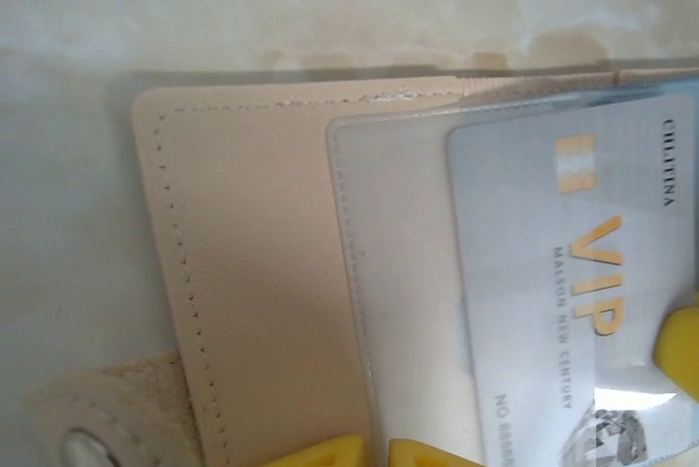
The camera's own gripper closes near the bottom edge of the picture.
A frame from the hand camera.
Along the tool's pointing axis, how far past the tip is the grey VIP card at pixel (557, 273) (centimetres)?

~2.3 centimeters.

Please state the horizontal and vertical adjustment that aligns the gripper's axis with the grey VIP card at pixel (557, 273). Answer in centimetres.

Right: 3.9 centimeters / up: 3.1 centimeters.

